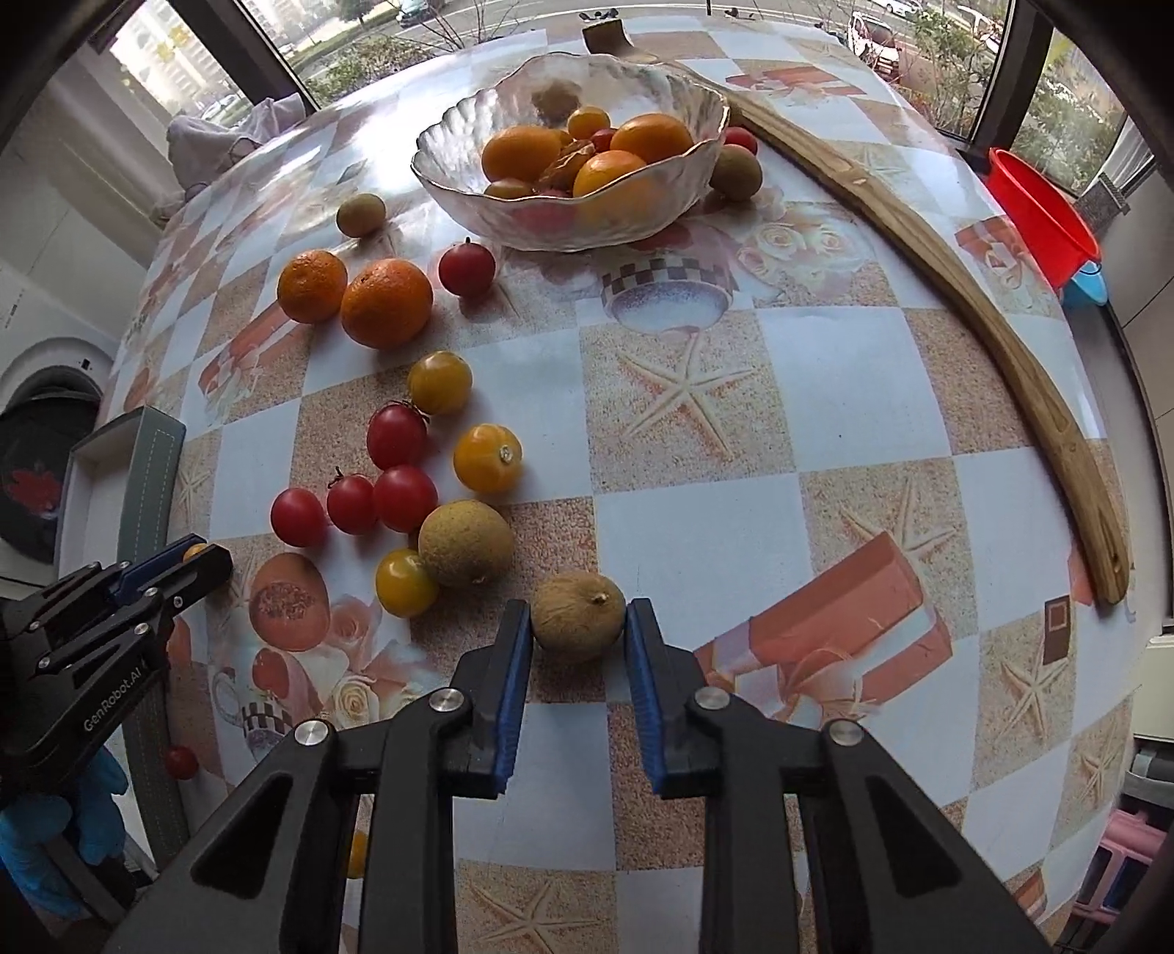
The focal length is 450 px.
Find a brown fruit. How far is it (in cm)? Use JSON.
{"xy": [577, 610], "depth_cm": 11.1}
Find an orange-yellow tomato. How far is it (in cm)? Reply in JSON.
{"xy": [486, 459], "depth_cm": 13.2}
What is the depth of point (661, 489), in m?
0.138
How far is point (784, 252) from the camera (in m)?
0.148
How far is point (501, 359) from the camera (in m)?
0.160
